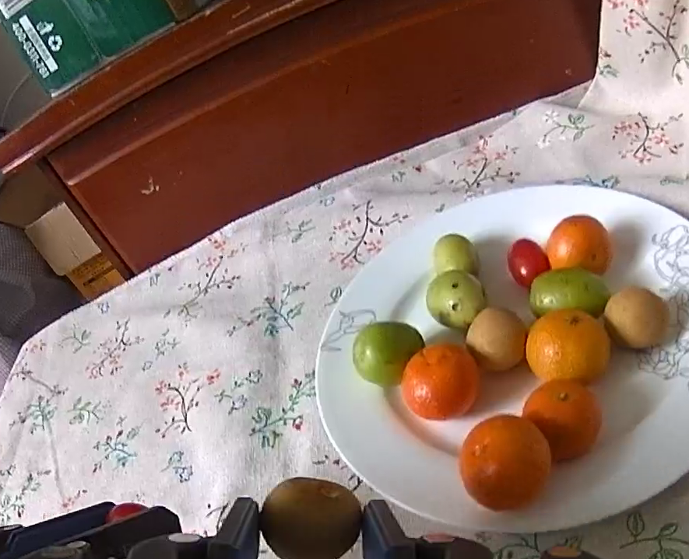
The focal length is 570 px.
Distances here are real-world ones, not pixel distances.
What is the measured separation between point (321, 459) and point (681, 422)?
0.519 ft

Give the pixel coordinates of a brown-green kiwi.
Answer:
(311, 532)

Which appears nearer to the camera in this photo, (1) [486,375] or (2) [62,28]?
(1) [486,375]

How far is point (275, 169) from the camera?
16.46 inches

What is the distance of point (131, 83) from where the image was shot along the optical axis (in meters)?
0.353

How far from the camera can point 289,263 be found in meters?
0.385

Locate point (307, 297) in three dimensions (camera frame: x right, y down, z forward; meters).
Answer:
(-0.022, 0.011, 0.353)

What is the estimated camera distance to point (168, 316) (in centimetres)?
40.0

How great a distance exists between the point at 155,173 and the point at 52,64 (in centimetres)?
11.5

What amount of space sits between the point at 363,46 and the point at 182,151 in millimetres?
147

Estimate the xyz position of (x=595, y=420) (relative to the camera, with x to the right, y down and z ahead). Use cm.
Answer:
(9.2, 4.8, 19.3)

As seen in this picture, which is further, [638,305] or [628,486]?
[638,305]

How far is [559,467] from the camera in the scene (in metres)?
0.197

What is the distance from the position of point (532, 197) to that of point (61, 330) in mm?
382

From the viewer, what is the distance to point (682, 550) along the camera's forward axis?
0.159m

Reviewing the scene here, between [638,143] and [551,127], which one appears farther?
[551,127]

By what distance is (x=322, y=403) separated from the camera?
25.9 cm

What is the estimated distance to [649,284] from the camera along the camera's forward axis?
0.249 metres
